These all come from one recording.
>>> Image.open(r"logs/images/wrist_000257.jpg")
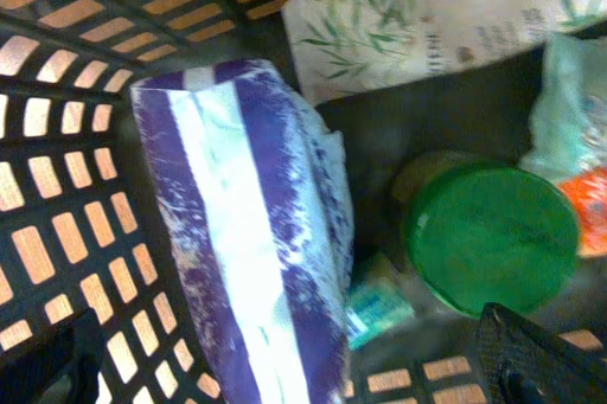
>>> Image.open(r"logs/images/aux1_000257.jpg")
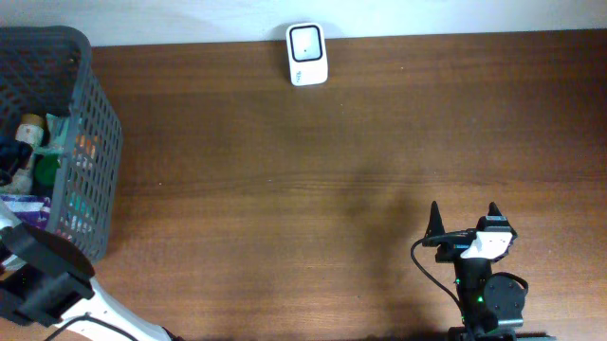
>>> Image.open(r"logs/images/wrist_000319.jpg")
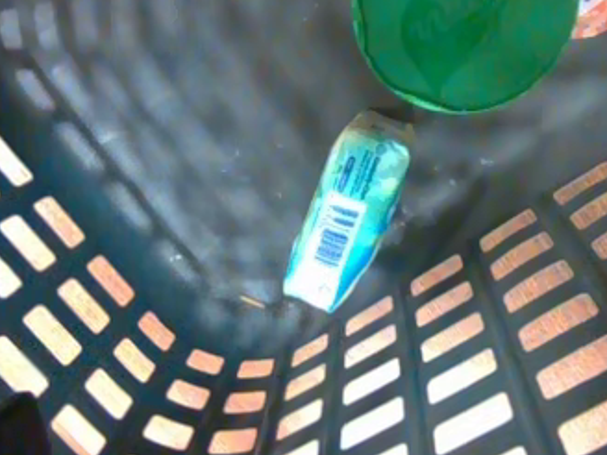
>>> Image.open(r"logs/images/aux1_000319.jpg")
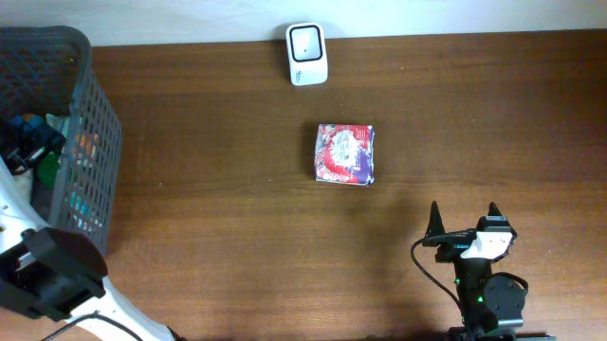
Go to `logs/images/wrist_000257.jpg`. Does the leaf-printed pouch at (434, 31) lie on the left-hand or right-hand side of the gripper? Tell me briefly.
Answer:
Confirmed: right.
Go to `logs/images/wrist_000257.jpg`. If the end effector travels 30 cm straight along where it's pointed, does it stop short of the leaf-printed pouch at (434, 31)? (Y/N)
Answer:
N
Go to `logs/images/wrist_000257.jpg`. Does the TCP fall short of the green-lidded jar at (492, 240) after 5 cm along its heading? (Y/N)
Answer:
Y
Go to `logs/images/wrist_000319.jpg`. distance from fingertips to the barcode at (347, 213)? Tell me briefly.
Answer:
Approximately 13.6 cm.
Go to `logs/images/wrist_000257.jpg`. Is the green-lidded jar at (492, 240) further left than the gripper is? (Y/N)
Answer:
N
